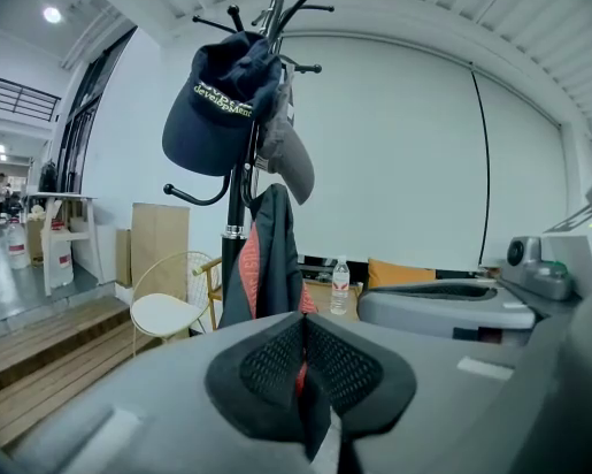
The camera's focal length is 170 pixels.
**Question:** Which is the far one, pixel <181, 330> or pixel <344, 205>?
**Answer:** Probably pixel <344, 205>.

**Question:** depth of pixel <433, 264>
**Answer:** Approximately 93.0 cm.

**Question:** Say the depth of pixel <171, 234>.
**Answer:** Approximately 106.6 cm.

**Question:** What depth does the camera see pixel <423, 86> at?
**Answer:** Maybe 84.6 cm.

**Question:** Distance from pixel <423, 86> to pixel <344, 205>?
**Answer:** Just about 115.5 cm.

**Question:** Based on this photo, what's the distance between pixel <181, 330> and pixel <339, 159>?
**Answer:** It's about 127.7 cm.

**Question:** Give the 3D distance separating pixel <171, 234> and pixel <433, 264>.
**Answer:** It comes to 176.0 cm.

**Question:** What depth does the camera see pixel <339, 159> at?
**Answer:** It's 100.7 cm away.

